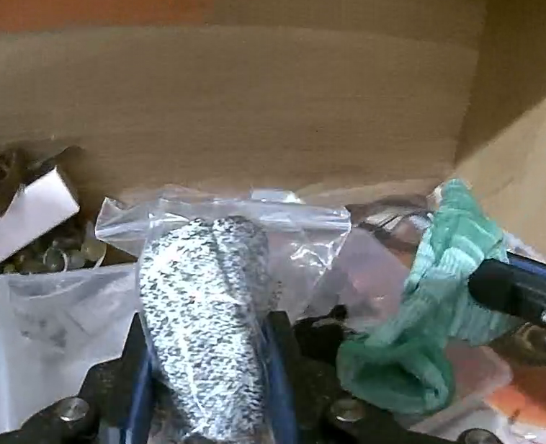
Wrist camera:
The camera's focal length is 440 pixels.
Depth ordering question: point (x=478, y=262) in front of point (x=250, y=30) relative to the camera?
1: No
2: Yes
2
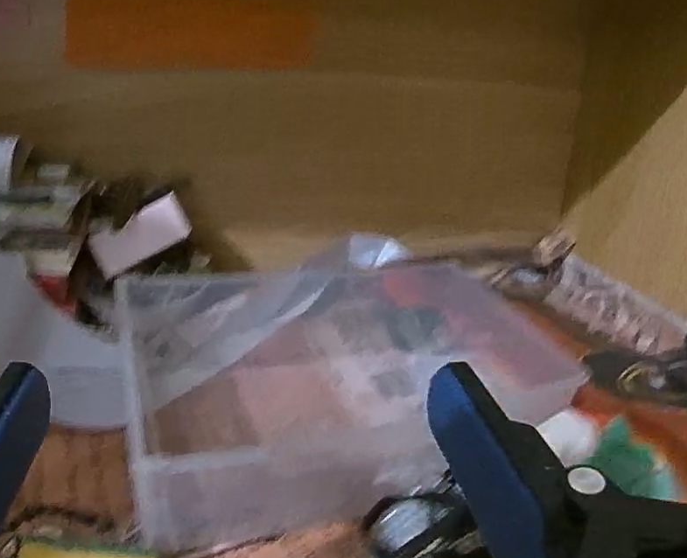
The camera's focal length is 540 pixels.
Depth ordering question: point (x=475, y=171) in front of point (x=481, y=4) relative to the camera?
1: No
2: Yes
1
